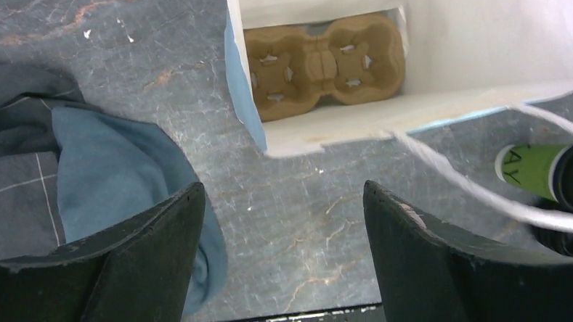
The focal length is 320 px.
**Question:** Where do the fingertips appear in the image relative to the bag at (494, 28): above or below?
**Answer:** below

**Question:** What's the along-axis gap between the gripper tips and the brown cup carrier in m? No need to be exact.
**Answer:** 0.28 m

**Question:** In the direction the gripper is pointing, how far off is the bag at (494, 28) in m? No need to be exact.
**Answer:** 0.16 m

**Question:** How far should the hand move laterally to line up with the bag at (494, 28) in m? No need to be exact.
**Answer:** right by 0.17 m

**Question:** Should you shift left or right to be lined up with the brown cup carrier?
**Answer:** right

